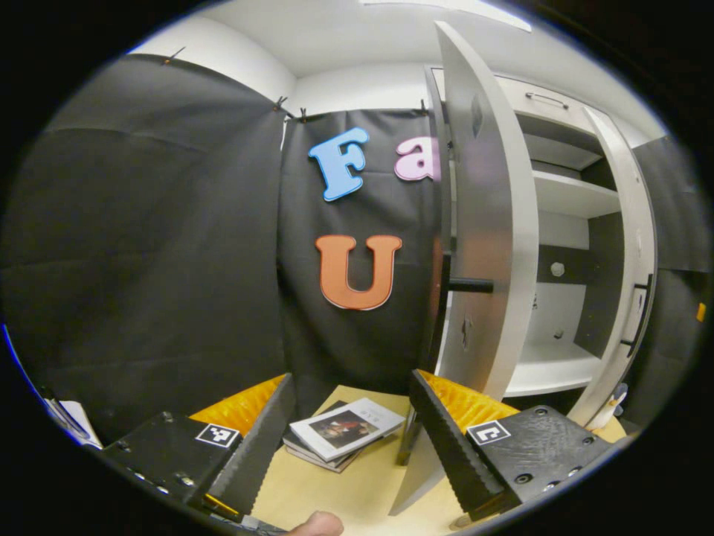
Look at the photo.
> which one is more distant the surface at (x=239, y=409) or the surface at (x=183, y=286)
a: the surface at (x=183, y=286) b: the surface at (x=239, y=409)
a: the surface at (x=183, y=286)
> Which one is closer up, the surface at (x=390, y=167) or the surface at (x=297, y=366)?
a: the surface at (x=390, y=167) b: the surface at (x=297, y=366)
a: the surface at (x=390, y=167)
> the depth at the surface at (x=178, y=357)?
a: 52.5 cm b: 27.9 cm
a: 52.5 cm
